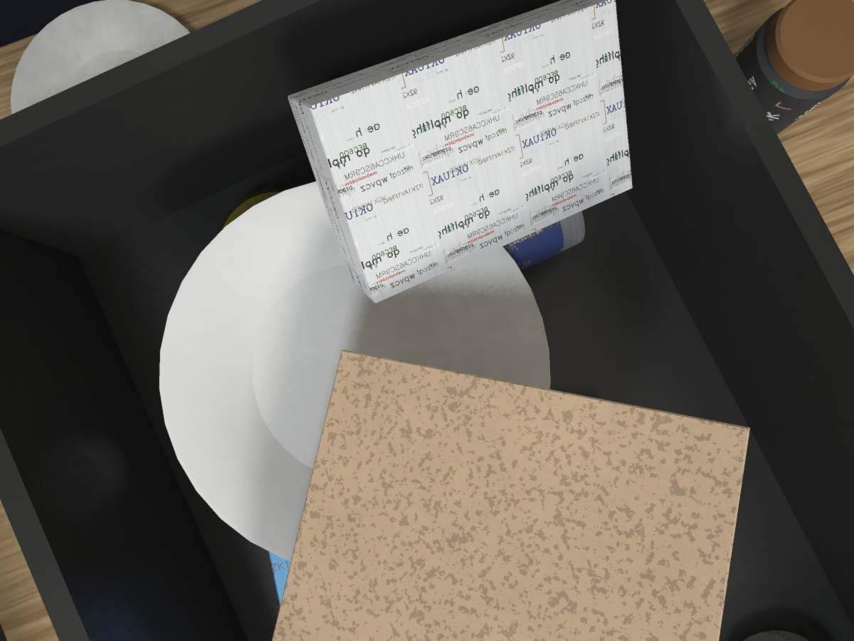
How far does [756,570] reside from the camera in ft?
1.546

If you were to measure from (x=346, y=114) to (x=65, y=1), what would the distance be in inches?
25.33

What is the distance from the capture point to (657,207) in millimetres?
459

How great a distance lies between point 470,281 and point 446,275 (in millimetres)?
15

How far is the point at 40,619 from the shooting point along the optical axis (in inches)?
18.54

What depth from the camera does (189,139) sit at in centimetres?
40.5

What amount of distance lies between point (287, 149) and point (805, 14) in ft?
1.103

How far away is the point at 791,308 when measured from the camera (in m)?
0.362

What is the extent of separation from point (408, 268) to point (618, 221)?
212 millimetres

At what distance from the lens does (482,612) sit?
280mm

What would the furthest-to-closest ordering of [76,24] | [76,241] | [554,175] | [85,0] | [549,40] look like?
[85,0]
[76,24]
[76,241]
[554,175]
[549,40]

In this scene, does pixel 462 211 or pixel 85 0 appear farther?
pixel 85 0

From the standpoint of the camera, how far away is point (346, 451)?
0.313 m

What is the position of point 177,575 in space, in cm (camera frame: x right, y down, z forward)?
(-15.0, 15.4, 41.3)

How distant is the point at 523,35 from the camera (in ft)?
1.068

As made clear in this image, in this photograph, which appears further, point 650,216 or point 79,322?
point 650,216

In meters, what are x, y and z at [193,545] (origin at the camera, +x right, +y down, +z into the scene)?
(-0.154, 0.149, 0.453)
